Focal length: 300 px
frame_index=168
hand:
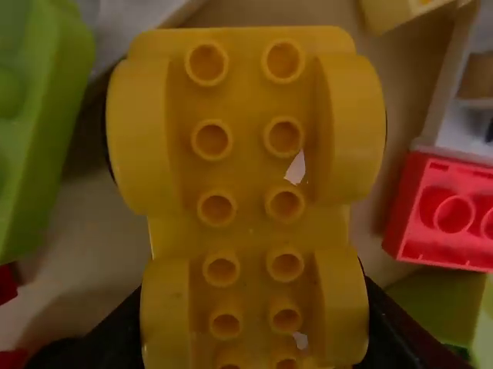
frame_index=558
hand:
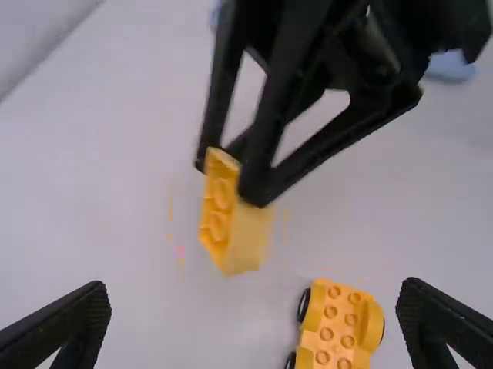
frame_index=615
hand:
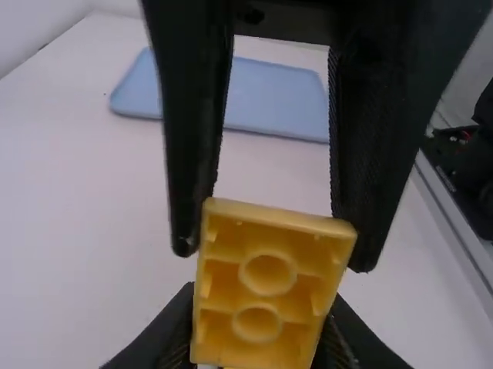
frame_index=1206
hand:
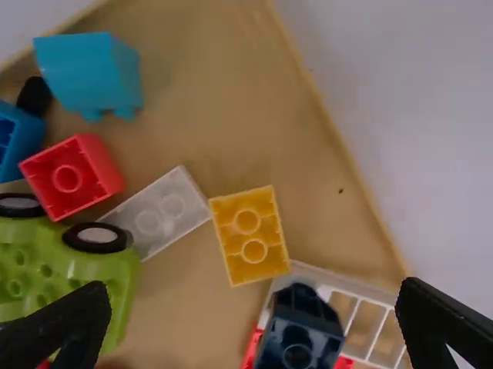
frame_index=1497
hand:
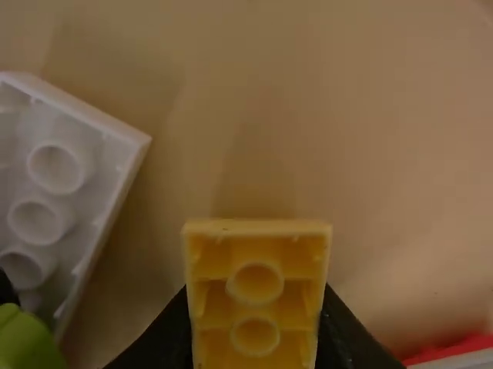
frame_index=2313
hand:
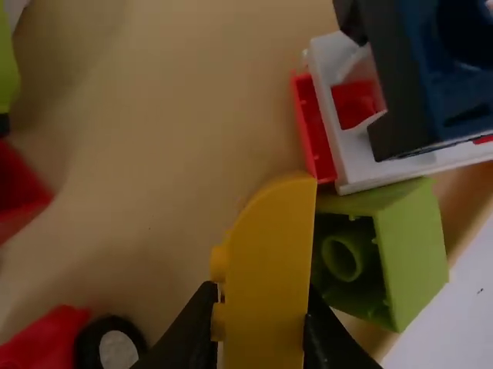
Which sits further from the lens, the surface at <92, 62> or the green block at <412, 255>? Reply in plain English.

The surface at <92, 62> is further away.

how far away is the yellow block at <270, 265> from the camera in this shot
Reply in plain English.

It's about 6.7 cm away.

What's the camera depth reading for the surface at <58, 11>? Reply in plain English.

It's 9.7 cm away.

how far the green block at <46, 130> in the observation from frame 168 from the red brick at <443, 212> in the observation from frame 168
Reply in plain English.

Close to 10.8 cm.

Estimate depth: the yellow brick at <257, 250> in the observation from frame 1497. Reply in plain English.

Somewhere near 6.8 cm.

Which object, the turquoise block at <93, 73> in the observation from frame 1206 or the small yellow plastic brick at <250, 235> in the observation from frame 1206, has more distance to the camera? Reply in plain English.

That would be the small yellow plastic brick.

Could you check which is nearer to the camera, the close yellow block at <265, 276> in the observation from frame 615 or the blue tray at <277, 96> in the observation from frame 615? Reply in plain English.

The close yellow block, by the look of it.

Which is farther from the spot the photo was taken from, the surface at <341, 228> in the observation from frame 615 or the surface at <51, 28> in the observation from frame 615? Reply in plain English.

It would be the surface at <51, 28> in the observation from frame 615.

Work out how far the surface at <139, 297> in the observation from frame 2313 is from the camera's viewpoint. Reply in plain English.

I'd say 10.6 cm.

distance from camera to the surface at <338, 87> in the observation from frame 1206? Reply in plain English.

Somewhere near 16.1 cm.

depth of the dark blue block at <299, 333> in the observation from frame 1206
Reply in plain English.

Close to 13.0 cm.

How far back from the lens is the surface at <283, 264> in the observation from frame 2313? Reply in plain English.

6.7 cm, roughly.

